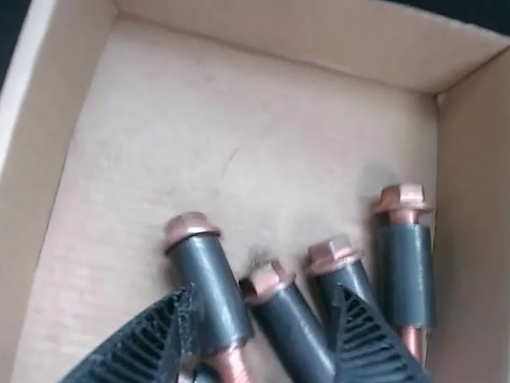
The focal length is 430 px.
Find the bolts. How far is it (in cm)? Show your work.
Pixel: (190, 227)
Endpoints: (165, 237), (208, 221)
Span in the image = sqrt((208 - 165)**2 + (237 - 221)**2) = 46 px
Actual span ~ 1.6 cm
Distance = focal length * actual span / span in the image = 430 * 1.6 / 46 = 15.0 cm
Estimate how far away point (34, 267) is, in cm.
16.1
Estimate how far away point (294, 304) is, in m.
0.16
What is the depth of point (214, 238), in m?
0.15
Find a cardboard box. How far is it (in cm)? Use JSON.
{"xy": [210, 115], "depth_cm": 18.4}
